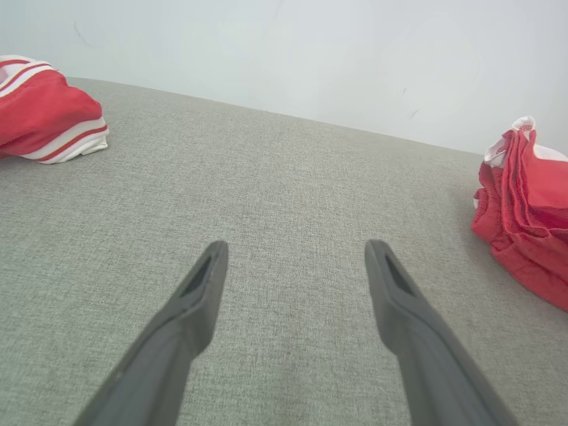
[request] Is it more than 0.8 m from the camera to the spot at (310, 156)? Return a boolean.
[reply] False
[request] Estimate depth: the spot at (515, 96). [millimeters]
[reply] 618 mm.
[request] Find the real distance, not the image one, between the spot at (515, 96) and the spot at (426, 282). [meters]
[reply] 0.576 m.
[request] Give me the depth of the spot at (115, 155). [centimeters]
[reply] 28.9 cm.
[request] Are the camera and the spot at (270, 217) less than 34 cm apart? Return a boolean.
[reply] True
